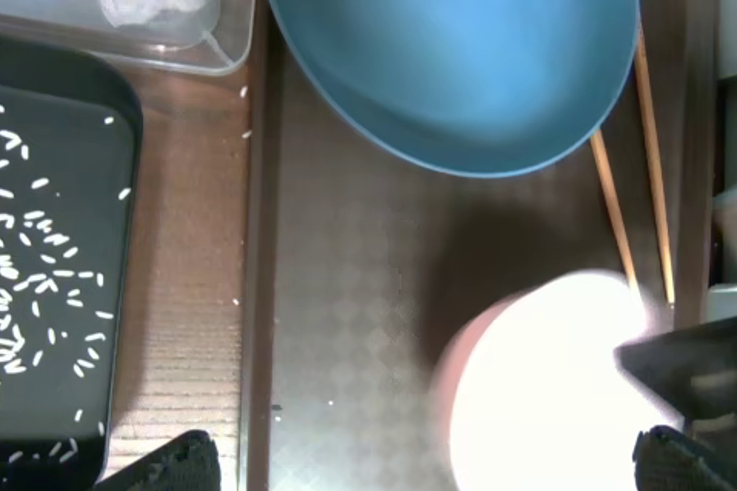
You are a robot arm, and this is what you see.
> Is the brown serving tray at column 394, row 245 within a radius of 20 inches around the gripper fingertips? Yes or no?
yes
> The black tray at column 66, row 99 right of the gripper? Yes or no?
no
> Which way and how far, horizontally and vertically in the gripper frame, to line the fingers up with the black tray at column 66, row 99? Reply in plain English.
To center the black tray at column 66, row 99 on the tool axis, the gripper moves 6.4 inches to the left and 1.8 inches up.
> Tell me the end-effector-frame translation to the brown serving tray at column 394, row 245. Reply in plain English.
You'd move 0.6 inches to the left, 1.4 inches down and 7.5 inches forward.
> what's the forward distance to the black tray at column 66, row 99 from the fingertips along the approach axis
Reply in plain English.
Estimated 6.5 inches.
